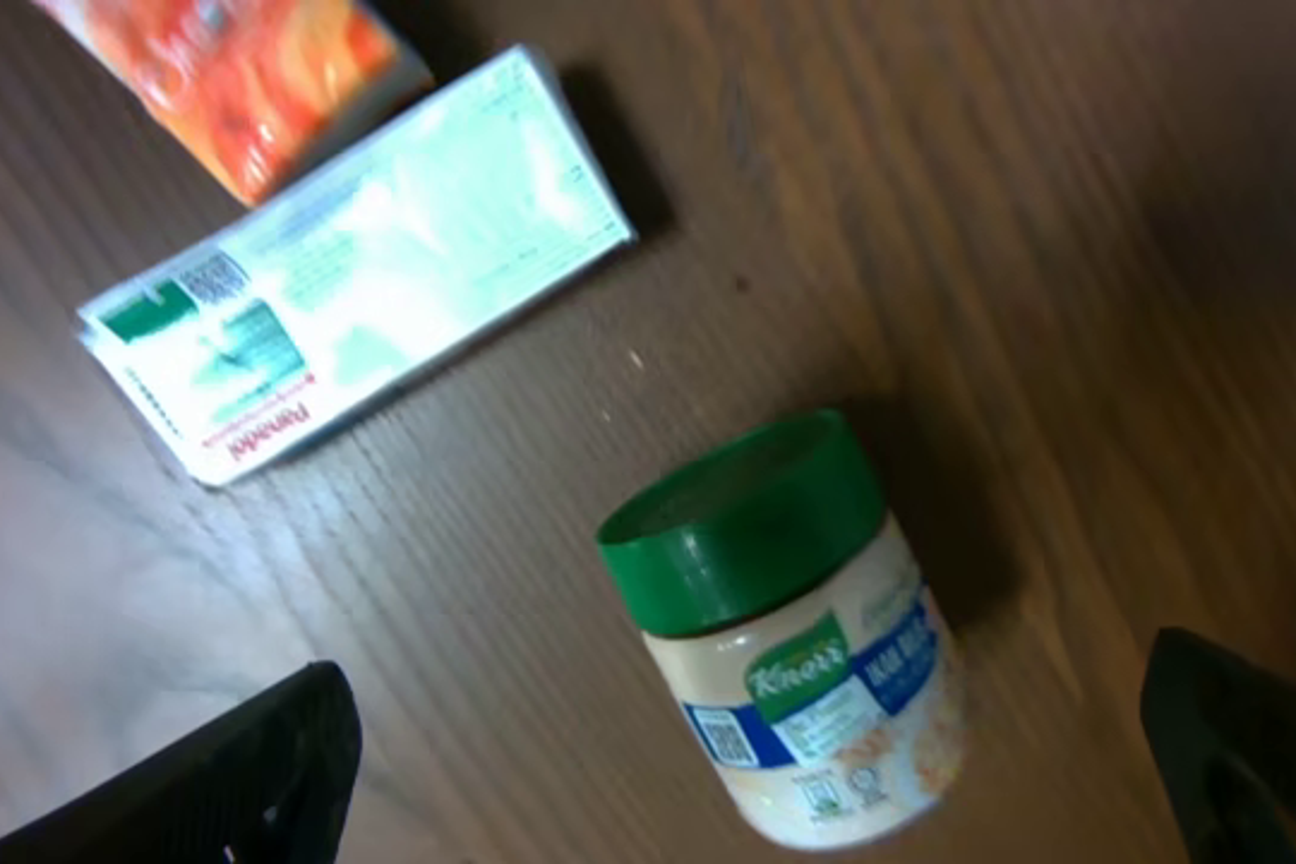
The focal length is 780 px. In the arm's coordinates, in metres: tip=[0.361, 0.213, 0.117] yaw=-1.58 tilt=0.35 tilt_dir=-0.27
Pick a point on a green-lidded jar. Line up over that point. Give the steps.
Green-lidded jar: pixel (786, 634)
Spot straight below the gripper: (702, 579)
Error right in the picture ~ 0.016 m
Error up in the picture ~ -0.011 m
Picture right, in the arm's axes = (cos(yaw), sin(yaw)) = (cos(-1.58), sin(-1.58)) = (-0.009, -1.000)
Picture up, in the arm's axes = (-sin(yaw), cos(yaw)) = (1.000, -0.009)
Move = error right * picture right + error up * picture up = 0.016 * (-0.009, -1.000) + (-0.011) * (1.000, -0.009) = (-0.011, -0.016) m
Goal = tip + move = (0.361, 0.213) + (-0.011, -0.016) = (0.350, 0.197) m
Length of the move = sqrt((-0.011)**2 + (-0.016)**2) = 0.019 m
Lined up before moving (within 0.02 m)? 0.019 < 0.02, so yes
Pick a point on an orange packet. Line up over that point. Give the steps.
Orange packet: pixel (260, 75)
Spot straight below the gripper: (702, 579)
Error right in the picture ~ -0.097 m
Error up in the picture ~ 0.106 m
Picture right, in the arm's axes = (cos(yaw), sin(yaw)) = (cos(-1.58), sin(-1.58)) = (-0.009, -1.000)
Picture up, in the arm's axes = (-sin(yaw), cos(yaw)) = (1.000, -0.009)
Move = error right * picture right + error up * picture up = -0.097 * (-0.009, -1.000) + 0.106 * (1.000, -0.009) = (0.107, 0.096) m
Goal = tip + move = (0.361, 0.213) + (0.107, 0.096) = (0.468, 0.309) m
Length of the move = sqrt(0.107**2 + 0.096**2) = 0.144 m
Lined up before moving (within 0.02 m)? 0.144 >= 0.02, so no
